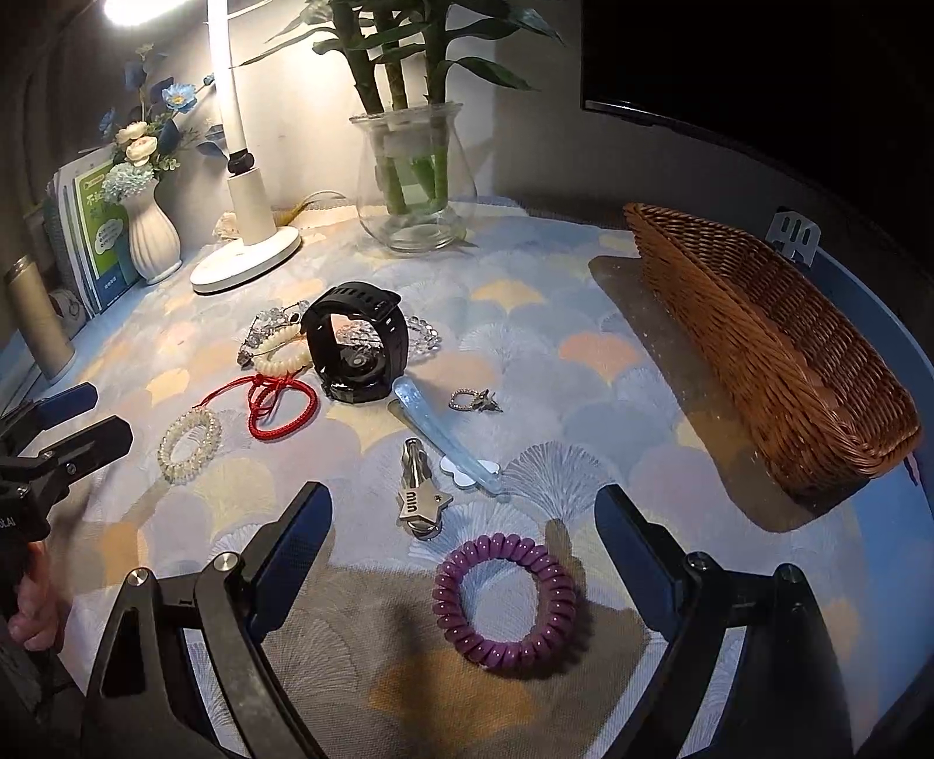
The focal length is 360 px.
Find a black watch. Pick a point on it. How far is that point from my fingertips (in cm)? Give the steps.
Where the fingertips would meet: at (468, 487), depth: about 12.9 cm
Black watch: at (355, 372), depth: about 20.7 cm
Forward = object depth - fingertip depth = 20.7 - 12.9 = 7.8 cm
Right of the fingertips: about -6.7 cm
Down from the fingertips: about -4.6 cm
Straight-line distance = sqrt(forward^2 + right^2 + down^2) = sqrt(7.8^2 + (-6.7)^2 + (-4.6)^2) = 11.3 cm
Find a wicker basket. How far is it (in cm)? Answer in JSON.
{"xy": [747, 312], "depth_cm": 14.8}
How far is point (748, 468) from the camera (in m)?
0.154
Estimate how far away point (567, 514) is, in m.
0.148
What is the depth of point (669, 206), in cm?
38.6
